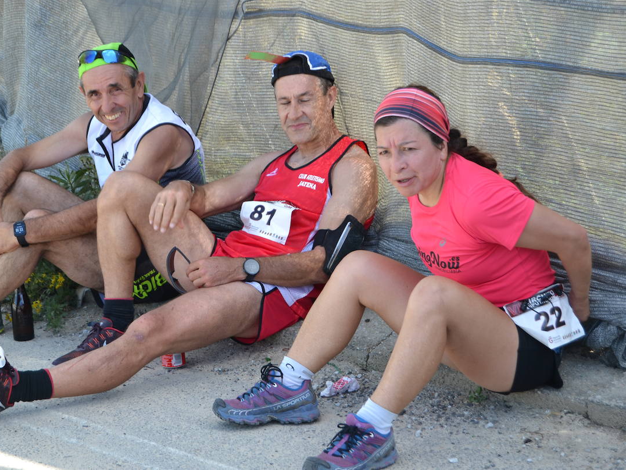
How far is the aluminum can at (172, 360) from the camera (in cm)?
358.6
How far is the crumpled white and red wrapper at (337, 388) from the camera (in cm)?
322.1
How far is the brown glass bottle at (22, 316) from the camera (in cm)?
403.1
